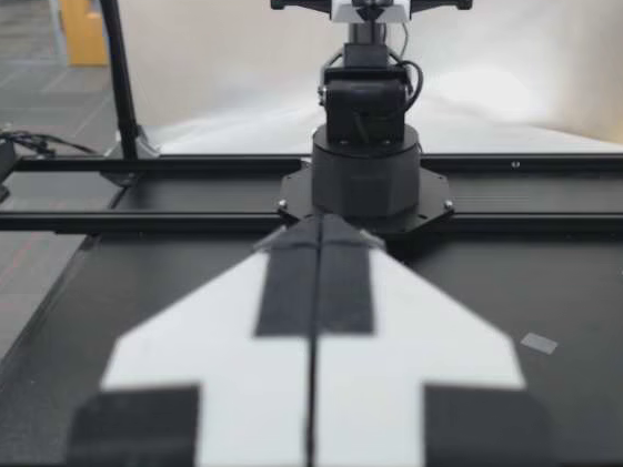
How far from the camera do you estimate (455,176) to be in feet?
3.097

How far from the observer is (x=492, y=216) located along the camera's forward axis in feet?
2.648

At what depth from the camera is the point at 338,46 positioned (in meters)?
0.981

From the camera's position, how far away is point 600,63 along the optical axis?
3.254ft

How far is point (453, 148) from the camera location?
3.373 ft

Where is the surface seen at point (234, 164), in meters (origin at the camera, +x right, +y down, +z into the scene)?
(-0.106, -0.096, 0.984)

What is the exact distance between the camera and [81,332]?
66.7 cm

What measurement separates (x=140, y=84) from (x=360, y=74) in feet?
1.273

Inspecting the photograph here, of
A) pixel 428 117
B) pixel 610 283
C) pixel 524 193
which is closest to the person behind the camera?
pixel 610 283

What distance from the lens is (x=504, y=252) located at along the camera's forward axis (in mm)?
776

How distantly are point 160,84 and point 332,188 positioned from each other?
34.5cm

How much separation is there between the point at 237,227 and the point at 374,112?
8.45 inches

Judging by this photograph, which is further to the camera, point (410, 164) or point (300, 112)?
point (300, 112)

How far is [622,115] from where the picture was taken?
102.0 centimetres

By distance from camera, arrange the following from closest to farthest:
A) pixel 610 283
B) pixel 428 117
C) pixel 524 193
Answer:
pixel 610 283
pixel 524 193
pixel 428 117

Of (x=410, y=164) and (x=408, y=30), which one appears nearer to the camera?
(x=410, y=164)

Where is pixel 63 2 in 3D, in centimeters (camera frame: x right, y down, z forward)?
(-131.9, -123.2, 378.0)

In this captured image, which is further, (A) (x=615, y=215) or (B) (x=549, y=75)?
(B) (x=549, y=75)

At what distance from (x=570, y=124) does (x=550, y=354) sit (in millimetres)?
532

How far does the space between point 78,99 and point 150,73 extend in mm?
2529

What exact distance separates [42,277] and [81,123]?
3.783ft

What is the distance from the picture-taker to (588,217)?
80.4 cm

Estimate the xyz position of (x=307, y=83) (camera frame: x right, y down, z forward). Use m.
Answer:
(-0.006, -0.213, 1.007)
